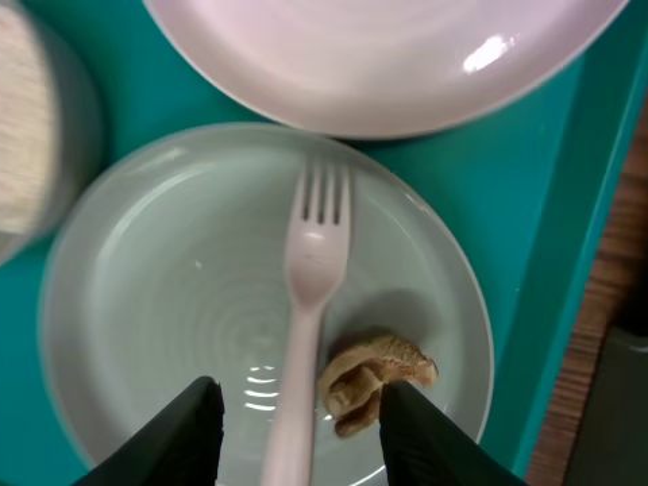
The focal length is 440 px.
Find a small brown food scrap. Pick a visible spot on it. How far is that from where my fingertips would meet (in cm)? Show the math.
Where the fingertips would meet: pixel (299, 401), depth: about 9.5 cm
Small brown food scrap: pixel (386, 359), depth: about 17.1 cm
Forward = object depth - fingertip depth = 17.1 - 9.5 = 7.6 cm
Right of the fingertips: about 3.4 cm
Down from the fingertips: about 1.2 cm
Straight-line distance = sqrt(forward^2 + right^2 + down^2) = sqrt(7.6^2 + 3.4^2 + 1.2^2) = 8.4 cm
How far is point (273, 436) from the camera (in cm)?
20.0
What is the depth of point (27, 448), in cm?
23.0
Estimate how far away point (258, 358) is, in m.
0.20
